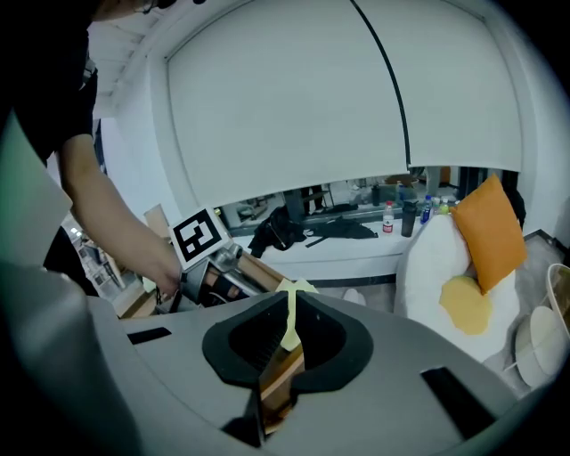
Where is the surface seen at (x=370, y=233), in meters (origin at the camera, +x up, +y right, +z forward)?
(-0.045, 0.517, 0.796)

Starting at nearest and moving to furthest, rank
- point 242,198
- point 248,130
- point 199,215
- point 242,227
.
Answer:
1. point 199,215
2. point 248,130
3. point 242,198
4. point 242,227

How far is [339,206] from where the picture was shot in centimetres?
122.2

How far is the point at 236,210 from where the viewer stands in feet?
5.662

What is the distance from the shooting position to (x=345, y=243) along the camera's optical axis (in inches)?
32.90

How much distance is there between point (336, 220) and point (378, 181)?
790mm

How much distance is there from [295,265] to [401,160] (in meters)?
0.995

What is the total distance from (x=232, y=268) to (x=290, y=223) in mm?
876

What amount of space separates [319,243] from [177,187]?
127.8 centimetres

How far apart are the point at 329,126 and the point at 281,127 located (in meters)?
0.288

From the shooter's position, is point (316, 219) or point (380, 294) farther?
point (316, 219)

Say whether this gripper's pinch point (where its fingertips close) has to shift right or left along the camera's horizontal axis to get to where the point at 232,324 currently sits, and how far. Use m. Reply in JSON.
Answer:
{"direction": "left", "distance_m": 0.023}

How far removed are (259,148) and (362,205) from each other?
1076 mm

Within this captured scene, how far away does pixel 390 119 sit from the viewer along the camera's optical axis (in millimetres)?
559

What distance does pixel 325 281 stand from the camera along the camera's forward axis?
0.948 m

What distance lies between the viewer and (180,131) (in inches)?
33.28

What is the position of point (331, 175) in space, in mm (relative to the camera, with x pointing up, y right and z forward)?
(320, 256, 797)

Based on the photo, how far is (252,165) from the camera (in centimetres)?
87.7

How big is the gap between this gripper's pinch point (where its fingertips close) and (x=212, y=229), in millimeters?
106

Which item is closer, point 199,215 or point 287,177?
point 199,215

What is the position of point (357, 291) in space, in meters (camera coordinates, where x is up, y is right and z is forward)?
(-0.473, 0.484, 0.866)

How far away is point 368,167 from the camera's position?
2.368 feet

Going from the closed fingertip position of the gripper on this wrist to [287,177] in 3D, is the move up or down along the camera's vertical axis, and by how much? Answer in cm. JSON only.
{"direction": "up", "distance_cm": 38.1}

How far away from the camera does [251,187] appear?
955 millimetres

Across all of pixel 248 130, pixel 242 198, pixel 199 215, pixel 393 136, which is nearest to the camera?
pixel 199 215

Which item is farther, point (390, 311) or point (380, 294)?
point (380, 294)

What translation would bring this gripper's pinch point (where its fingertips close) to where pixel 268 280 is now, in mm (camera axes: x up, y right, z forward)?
(-68, -44, 184)
